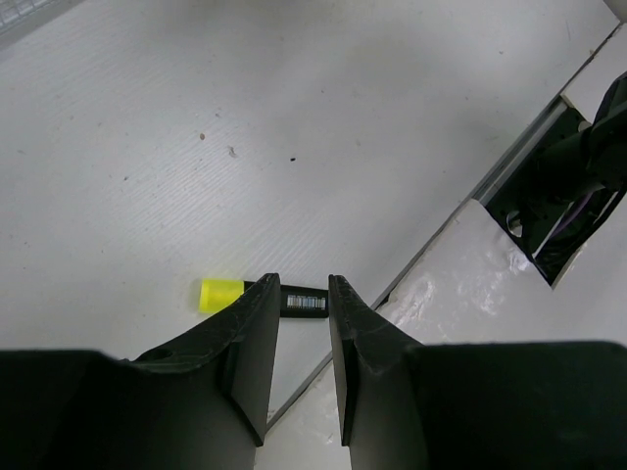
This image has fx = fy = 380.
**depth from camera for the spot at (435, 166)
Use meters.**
Looks like 0.391 meters.

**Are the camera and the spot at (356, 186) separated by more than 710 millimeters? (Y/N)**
N.

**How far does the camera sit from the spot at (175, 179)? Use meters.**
Its depth is about 0.312 meters.

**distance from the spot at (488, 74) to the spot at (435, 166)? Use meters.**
Approximately 0.147 meters.

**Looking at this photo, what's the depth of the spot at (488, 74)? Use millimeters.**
It's roughly 439 millimeters from the lens.

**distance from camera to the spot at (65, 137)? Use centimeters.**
29.3 centimeters from the camera.

